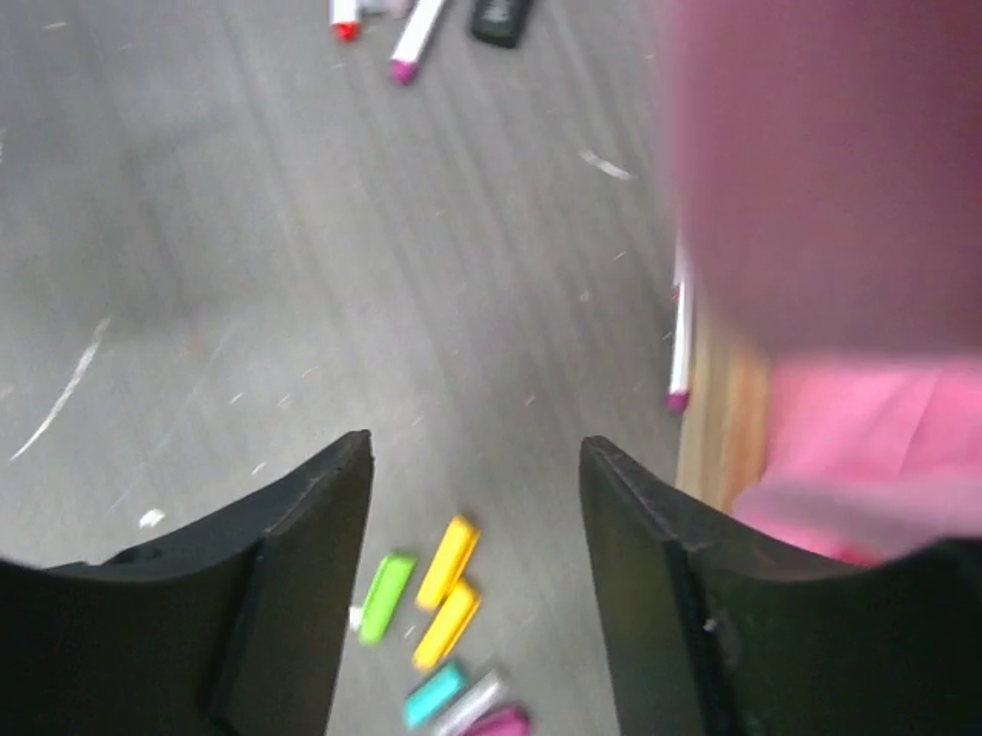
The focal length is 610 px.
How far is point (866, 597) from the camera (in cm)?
4.4
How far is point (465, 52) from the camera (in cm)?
27.9
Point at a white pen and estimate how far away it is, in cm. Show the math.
Pixel: (677, 399)
Endpoints: (677, 413), (686, 261)
Apparent size = √((686 − 677)² + (413 − 261)²) = 152 px
Physical size ≈ 6.9 cm
Distance = focal length × physical size ÷ apparent size = 610 × 6.9 ÷ 152 = 27.7 cm
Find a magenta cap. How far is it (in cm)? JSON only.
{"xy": [401, 69], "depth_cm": 27.0}
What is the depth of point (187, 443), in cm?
28.4
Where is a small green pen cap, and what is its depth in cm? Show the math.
Pixel: (393, 574)
Endpoints: (363, 643), (401, 555)
Apparent size = √((401 − 363)² + (643 − 555)²) = 96 px
Physical size ≈ 4.5 cm
Distance = focal length × physical size ÷ apparent size = 610 × 4.5 ÷ 96 = 28.6 cm
